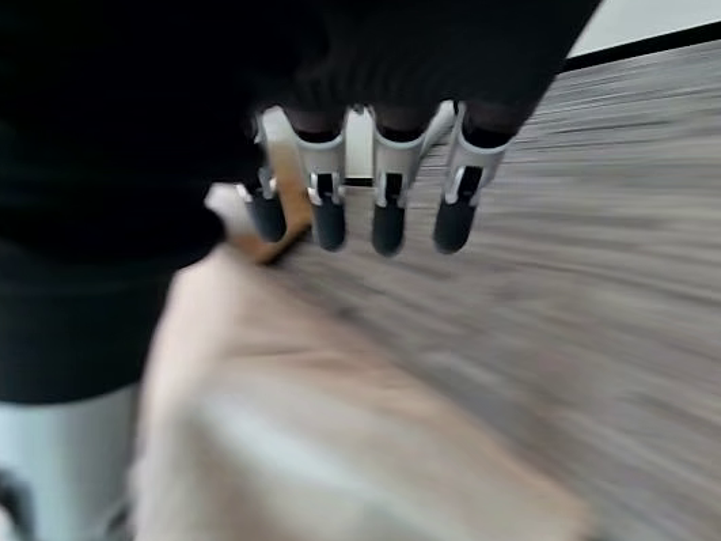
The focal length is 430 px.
- What's the camera depth reading for the spot at x=713, y=144?
- Its depth is about 0.724 m.
- i need the depth for the spot at x=685, y=445
- Depth: 0.461 m.
- Which is nearest the camera out of the spot at x=6, y=477 and the spot at x=596, y=464?
- Closer: the spot at x=6, y=477
- am i right that the spot at x=326, y=203 is further from camera than the spot at x=611, y=513
Write 1 for yes and 0 for no.
- 0
- Depth of the spot at x=266, y=93 from the viewer?
- I'd say 0.068 m.
